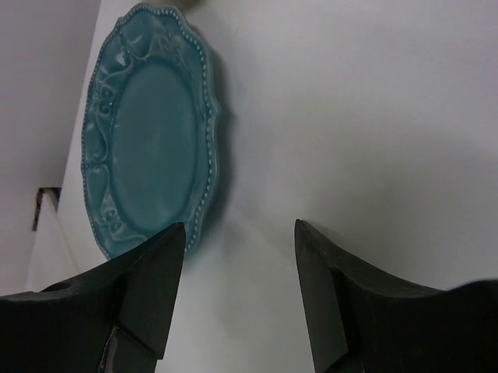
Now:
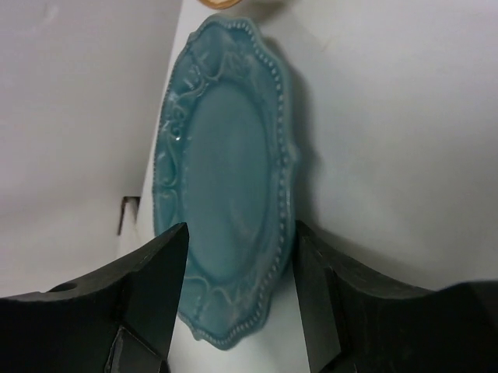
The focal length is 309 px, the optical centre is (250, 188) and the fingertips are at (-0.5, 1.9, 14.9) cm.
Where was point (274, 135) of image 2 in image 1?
[200, 96]
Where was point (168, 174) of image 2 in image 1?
[98, 150]
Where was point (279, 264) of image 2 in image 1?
[206, 199]
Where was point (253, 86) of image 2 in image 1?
[180, 61]
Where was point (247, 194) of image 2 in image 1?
[180, 154]
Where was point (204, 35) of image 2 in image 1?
[133, 19]
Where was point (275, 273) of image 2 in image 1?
[204, 206]
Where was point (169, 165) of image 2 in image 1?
[98, 141]
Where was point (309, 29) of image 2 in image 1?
[223, 19]
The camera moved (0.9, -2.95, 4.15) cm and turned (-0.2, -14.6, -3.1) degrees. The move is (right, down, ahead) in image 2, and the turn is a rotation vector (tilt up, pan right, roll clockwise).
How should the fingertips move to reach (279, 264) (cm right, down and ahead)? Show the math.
Match in image 1: (206, 199)
Lens distortion: small
Corrected for the turn = (206, 199) rotated by (0.2, 14.6, 3.1) degrees = (285, 198)
Disparity in y = 198 - 264 = -66 px
Pixels from centre = 198 - 188 = 10 px
Depth = (focal length * move down - pixels from centre * move ahead) / disparity = (309 * (-2.95) - 10 * 4.15) / (-66) = (-911.55 - 41.5) / (-66) = -953.05 / (-66) = 14.4 cm
Right of the camera = (x - centre x) * depth / focal length = (279 - 250) * 14.4 / 309 = 1.4 cm
Down from the camera = (y - centre y) * depth / focal length = (264 - 188) * 14.4 / 309 = 3.5 cm
From the fingertips = (right, down, depth) - fingertips = (1.4, 3.5, 14.4) - (-0.5, 1.9, 14.9) = (1.9, 1.6, -0.5) cm
If I closed now, would that point be between the fingertips? yes
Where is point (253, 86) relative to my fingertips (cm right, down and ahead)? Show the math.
Match in image 1: (180, 61)
Lens distortion: small
Corrected for the turn = (180, 61) rotated by (0.2, 14.6, 3.1) degrees = (267, 61)
Disparity in y = 61 - 86 = -25 px
Pixels from centre = 61 - 188 = -127 px
Depth = (focal length * move down - pixels from centre * move ahead) / disparity = (309 * (-2.95) - (-127) * 4.15) / (-25) = (-911.55 - (-527.05)) / (-25) = -384.5 / (-25) = 15.4 cm
Right of the camera = (x - centre x) * depth / focal length = (253 - 250) * 15.4 / 309 = 0.1 cm
Down from the camera = (y - centre y) * depth / focal length = (86 - 188) * 15.4 / 309 = -5.1 cm
From the fingertips = (right, down, depth) - fingertips = (0.1, -5.1, 15.4) - (-0.5, 1.9, 14.9) = (0.6, -7.0, 0.5) cm
If I closed now, would that point be between the fingertips? no
